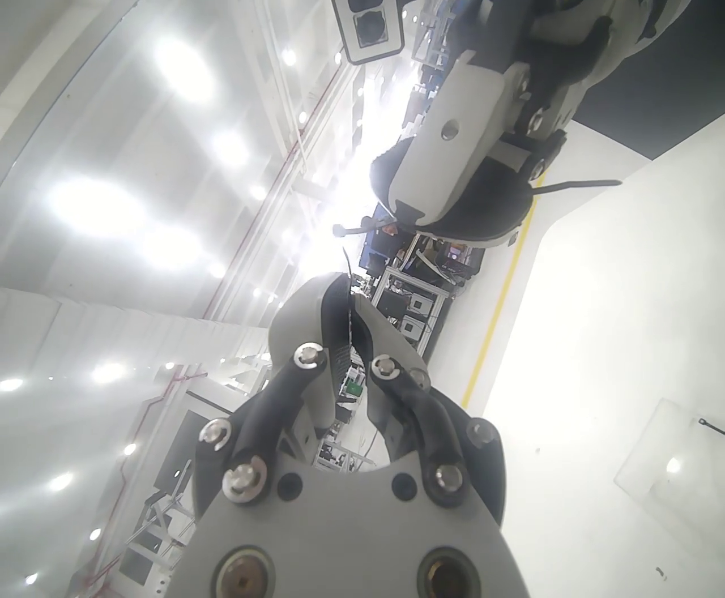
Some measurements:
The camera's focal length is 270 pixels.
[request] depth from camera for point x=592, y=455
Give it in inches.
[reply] Approximately 12.0 in.
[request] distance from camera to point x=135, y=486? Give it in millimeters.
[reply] Approximately 5570 mm.
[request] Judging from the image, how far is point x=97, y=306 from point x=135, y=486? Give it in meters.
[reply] Approximately 4.902 m.
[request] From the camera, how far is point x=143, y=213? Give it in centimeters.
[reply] Approximately 373.6 cm.
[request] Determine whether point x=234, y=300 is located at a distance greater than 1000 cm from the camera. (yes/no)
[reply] No.
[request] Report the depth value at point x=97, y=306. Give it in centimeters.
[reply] Approximately 325.4 cm.
